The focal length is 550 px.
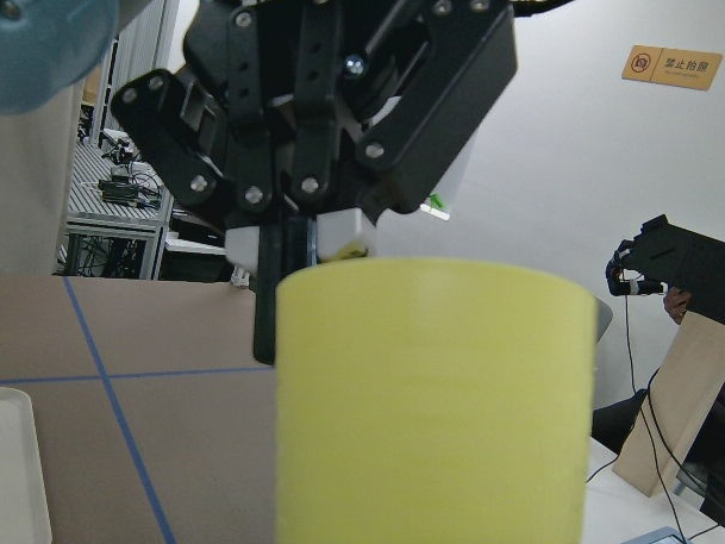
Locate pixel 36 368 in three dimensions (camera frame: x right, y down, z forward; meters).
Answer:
(-0.479, 0.142, 0.808)

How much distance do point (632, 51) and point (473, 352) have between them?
2972mm

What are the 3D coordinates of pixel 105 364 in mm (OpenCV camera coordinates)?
(-406, 147, 870)

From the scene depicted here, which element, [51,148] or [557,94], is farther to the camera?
[557,94]

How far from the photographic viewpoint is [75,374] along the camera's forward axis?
823 mm

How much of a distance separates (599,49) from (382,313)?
3066mm

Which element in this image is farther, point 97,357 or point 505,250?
point 505,250

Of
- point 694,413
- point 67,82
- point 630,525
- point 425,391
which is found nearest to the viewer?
point 425,391

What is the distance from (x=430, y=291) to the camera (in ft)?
0.346

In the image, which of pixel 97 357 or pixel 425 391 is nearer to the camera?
pixel 425 391

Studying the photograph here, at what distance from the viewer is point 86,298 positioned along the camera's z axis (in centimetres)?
107.1

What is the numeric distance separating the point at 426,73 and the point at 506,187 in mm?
3098

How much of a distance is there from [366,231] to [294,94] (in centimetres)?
4.4

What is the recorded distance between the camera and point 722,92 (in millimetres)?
2293

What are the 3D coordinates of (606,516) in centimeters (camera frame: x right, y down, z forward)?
(46.9, 47.0, 105.2)

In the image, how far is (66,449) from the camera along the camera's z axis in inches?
26.40

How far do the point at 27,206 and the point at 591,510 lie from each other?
158.3 cm

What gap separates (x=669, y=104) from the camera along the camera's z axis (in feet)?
8.051

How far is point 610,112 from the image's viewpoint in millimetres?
2665

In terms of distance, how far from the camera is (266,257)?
15.5 centimetres

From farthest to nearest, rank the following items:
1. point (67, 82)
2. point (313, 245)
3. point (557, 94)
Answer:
1. point (557, 94)
2. point (67, 82)
3. point (313, 245)

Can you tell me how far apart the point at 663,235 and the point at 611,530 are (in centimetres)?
61.3

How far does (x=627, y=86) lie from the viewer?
260.3 cm
